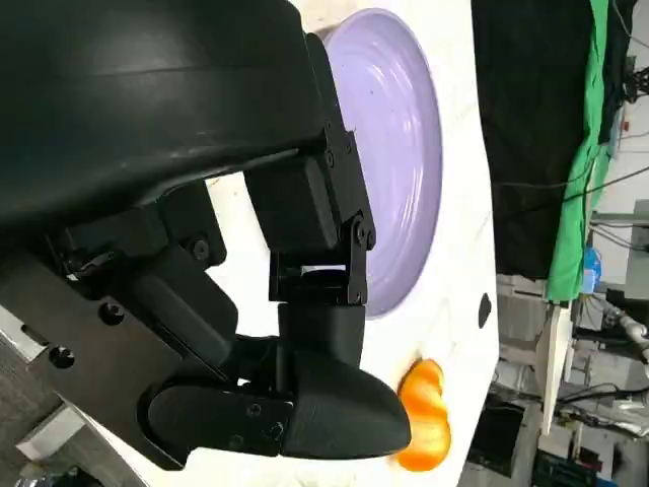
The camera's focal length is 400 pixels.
Input: is the camera less than 30 cm away from the point at (223, 187)
Output: Yes
Input: is the camera less than 12 cm away from the point at (235, 290)
Output: No
Input: is the camera less than 30 cm away from the point at (430, 461)
Output: No
Input: is the camera less than 20 cm away from the point at (412, 378)
Output: No
